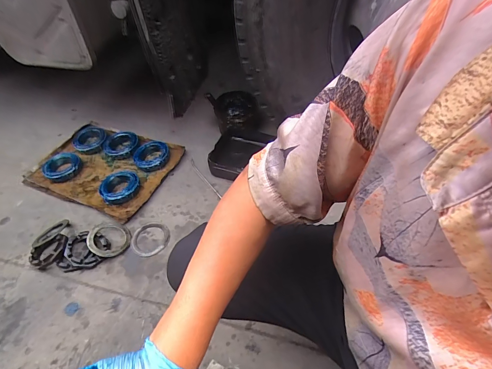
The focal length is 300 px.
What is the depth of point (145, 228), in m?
0.942
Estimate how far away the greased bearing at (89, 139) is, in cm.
129.0
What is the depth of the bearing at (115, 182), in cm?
108.3
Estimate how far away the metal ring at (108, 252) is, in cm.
93.6
